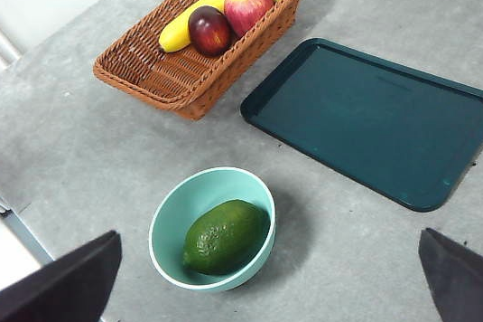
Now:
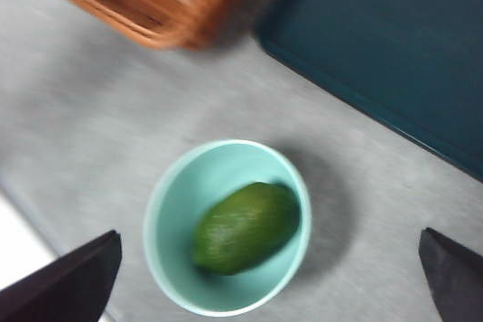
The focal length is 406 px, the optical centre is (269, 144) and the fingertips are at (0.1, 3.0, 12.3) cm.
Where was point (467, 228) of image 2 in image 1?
[394, 238]
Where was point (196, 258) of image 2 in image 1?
[184, 255]
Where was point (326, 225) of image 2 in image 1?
[289, 240]
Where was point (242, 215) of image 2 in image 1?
[225, 217]
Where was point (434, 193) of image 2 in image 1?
[370, 214]
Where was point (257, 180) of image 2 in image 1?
[238, 198]
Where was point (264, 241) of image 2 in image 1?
[240, 239]
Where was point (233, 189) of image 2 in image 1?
[218, 204]
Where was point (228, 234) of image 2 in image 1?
[212, 232]
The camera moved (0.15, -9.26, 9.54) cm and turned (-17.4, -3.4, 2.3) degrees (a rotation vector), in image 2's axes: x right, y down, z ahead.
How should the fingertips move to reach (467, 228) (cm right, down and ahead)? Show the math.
In image 1: (394, 238)
Lens distortion: small
Corrected for the turn = (394, 238) rotated by (17.4, 3.4, -2.3) degrees = (419, 108)
Disparity in y = 108 − 228 = -120 px
Pixels from centre = 108 − 144 = -36 px
Depth = (focal length × move down − pixels from centre × move ahead) / disparity = (406 × (-9.26) − (-36) × 9.54) / (-120) = (-3759.56 − (-343.44)) / (-120) = -3416.12 / (-120) = 28.5 cm
Right of the camera ≈ 13.7 cm
Down from the camera ≈ 5.8 cm
From the fingertips = (right, down, depth) − fingertips = (13.7, 5.8, 28.5) − (0.1, 3.0, 12.3) = (13.6, 2.8, 16.2) cm
If I closed now, would that point be between the fingertips? no
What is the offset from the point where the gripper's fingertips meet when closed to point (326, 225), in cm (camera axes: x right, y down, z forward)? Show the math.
In image 1: (289, 240)
Lens distortion: small
Corrected for the turn = (289, 240) rotated by (17.4, 3.4, -2.3) degrees = (314, 114)
Disparity in y = 114 − 225 = -111 px
Pixels from centre = 114 − 144 = -30 px
Depth = (focal length × move down − pixels from centre × move ahead) / disparity = (406 × (-9.26) − (-30) × 9.54) / (-111) = (-3759.56 − (-286.2)) / (-111) = -3473.36 / (-111) = 31.3 cm
Right of the camera = (x − centre x) × depth / focal length = (326 − 269) × 31.3 / 406 = 4.4 cm
Down from the camera = (y − centre y) × depth / focal length = (225 − 144) × 31.3 / 406 = 6.2 cm
From the fingertips = (right, down, depth) − fingertips = (4.4, 6.2, 31.3) − (0.1, 3.0, 12.3) = (4.3, 3.2, 19.0) cm
If I closed now, would that point be between the fingertips? no
